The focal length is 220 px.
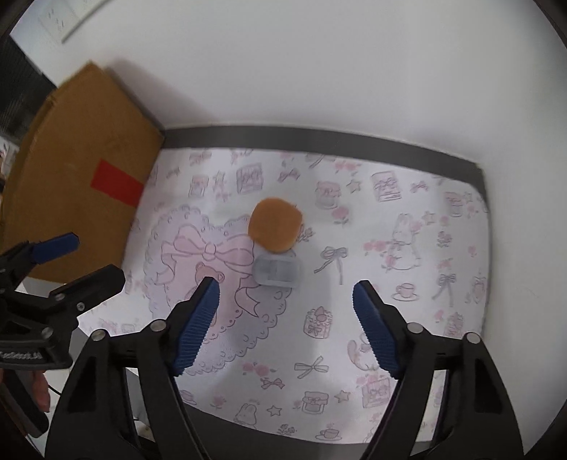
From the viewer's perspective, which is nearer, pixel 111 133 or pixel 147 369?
pixel 147 369

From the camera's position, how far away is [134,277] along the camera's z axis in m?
0.281

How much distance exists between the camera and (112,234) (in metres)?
0.262

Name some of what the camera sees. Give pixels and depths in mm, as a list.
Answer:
- orange puff [275, 225]: 253 mm
- grey case [277, 270]: 246 mm

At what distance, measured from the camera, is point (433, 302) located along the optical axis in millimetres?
216

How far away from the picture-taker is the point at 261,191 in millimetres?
282

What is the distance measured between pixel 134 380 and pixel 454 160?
612mm

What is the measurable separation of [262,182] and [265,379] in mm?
249

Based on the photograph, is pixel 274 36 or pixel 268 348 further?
pixel 268 348

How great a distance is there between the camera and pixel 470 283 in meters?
0.211

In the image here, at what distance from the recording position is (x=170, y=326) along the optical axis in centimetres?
7.4

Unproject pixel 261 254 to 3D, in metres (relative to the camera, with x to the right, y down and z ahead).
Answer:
(-0.027, 0.029, 0.263)

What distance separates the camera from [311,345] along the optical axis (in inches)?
8.99

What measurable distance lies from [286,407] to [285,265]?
0.601 ft

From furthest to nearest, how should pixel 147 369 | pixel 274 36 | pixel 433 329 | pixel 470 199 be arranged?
1. pixel 470 199
2. pixel 433 329
3. pixel 274 36
4. pixel 147 369

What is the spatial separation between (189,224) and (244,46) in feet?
0.769

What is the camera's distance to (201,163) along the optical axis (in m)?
0.309

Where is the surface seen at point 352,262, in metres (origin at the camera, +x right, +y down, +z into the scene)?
(0.079, 0.038, 0.244)
